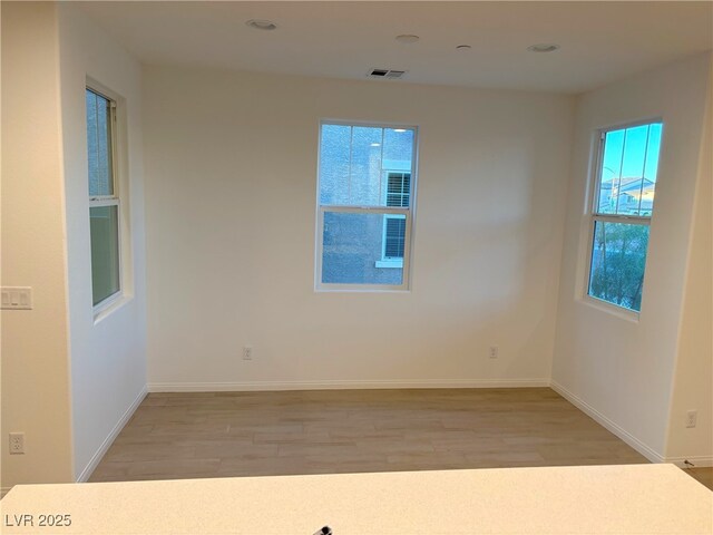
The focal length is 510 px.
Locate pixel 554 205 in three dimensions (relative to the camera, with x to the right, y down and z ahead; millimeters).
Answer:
(1709, -534, 4434)

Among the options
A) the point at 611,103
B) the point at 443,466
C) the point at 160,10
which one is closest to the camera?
the point at 160,10

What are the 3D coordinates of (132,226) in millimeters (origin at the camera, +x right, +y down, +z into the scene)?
(-1596, -289, 3646)

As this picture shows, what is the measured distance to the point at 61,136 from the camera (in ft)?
8.08

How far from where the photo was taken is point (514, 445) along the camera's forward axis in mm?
3490

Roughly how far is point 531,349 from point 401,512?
3713 mm

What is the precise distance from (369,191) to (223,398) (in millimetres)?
2063

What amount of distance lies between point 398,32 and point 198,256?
2.28 meters

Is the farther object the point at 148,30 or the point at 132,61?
the point at 132,61

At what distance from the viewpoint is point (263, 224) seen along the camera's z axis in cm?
409

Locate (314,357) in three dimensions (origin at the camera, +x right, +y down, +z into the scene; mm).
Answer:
(-353, 757, 4332)

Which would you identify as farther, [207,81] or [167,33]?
[207,81]

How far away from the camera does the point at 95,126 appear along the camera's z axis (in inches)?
123

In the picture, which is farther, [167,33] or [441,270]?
[441,270]

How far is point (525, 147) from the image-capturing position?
432 centimetres

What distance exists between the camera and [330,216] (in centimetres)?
428

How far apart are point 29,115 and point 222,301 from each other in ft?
6.68

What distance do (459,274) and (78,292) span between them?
2.90 metres

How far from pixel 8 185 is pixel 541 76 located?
340cm

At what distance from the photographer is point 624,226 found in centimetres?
378

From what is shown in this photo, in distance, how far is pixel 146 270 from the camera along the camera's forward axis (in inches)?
158

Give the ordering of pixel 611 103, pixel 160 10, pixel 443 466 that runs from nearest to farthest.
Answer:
1. pixel 160 10
2. pixel 443 466
3. pixel 611 103

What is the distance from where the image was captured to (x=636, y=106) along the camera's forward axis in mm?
3549
